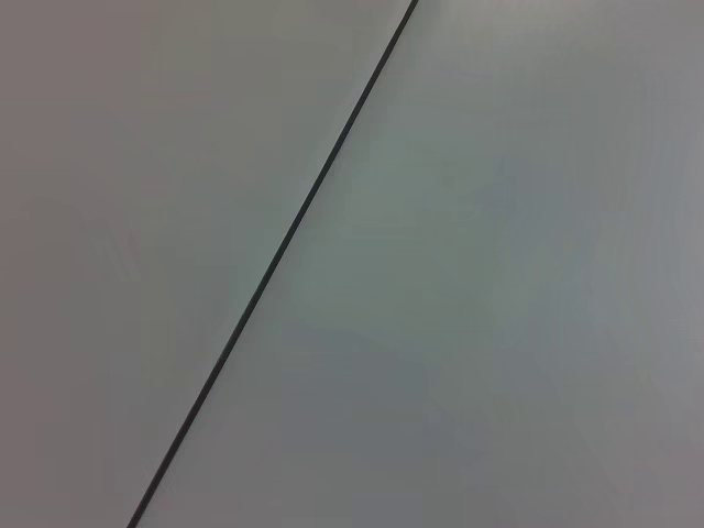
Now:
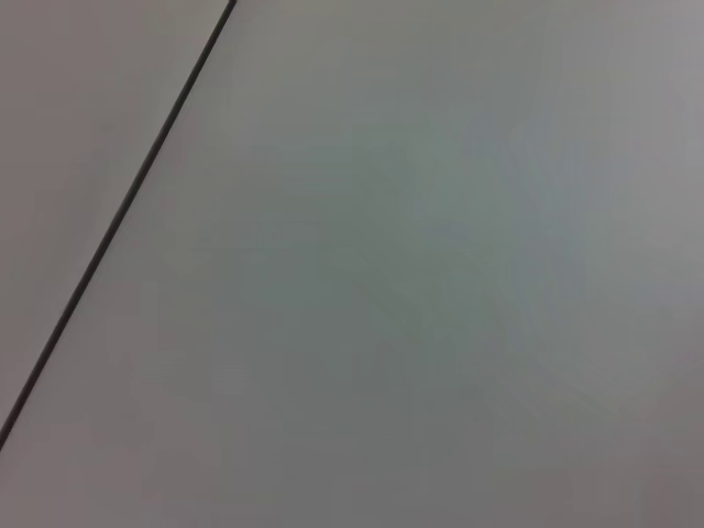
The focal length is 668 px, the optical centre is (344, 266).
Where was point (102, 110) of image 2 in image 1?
[210, 269]
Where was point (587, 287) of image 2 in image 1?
[672, 437]
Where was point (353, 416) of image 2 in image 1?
out of view
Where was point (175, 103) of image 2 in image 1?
[272, 261]
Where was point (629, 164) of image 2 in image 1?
out of view
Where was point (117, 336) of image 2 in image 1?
[212, 477]
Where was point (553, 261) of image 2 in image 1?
[635, 410]
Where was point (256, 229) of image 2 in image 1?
[342, 375]
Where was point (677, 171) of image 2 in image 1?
out of view
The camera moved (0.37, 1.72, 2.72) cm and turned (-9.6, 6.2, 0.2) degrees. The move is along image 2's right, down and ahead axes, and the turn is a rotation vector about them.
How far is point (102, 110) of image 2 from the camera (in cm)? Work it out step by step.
Match in image 1: (210, 269)
Lens distortion: small
Without the rotation = (210, 269) rotated by (9.6, -6.2, -0.2) degrees = (130, 155)
Disparity in y = 155 − 110 = 45 px
Pixels from centre = 155 − 266 = -111 px
Depth = (focal length × move down − pixels from centre × move ahead) ÷ disparity = (668 × 1.72 − (-111) × 2.72) ÷ 45 = (1148.96 − (-301.92)) ÷ 45 = 1450.88 ÷ 45 = 32.2 cm
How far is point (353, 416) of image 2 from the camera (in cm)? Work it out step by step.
Match in image 1: out of view, so can't triangulate
Depth ≈ 34.0 cm
